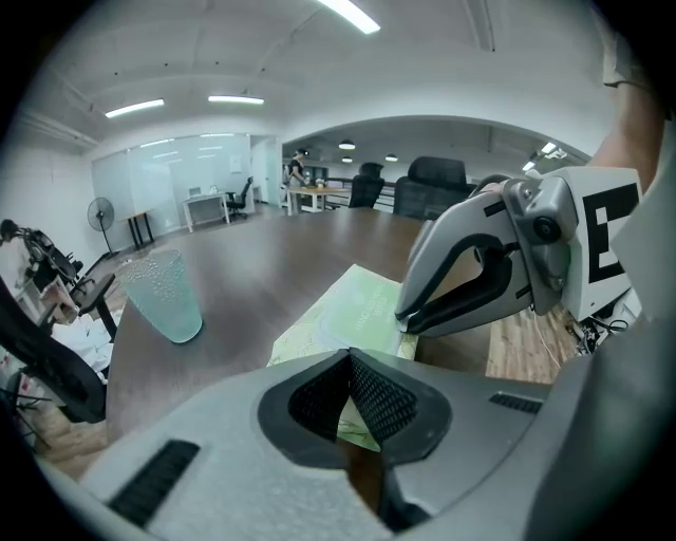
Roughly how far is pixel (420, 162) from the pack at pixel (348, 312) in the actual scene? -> 42.7in
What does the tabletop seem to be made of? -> The tabletop looks like dark wood.
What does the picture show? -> Two grippers are at a dark table with a green pack and a teal cup on it, in a large office space.
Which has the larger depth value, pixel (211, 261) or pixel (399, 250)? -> pixel (399, 250)
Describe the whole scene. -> A gripper's jaws point at a dark wooden table holding a light green pack and a textured, translucent teal cup. A second gripper, with a black and white marker on it, reaches in from the right and touches the pack. Behind the table is a bright office with black chairs, desks, a standing fan and a person in the distance.
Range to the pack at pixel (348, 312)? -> 5.7in
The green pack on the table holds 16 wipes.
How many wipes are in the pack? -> The pack holds 16 wipes.
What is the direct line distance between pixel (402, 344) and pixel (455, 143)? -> 186.2in
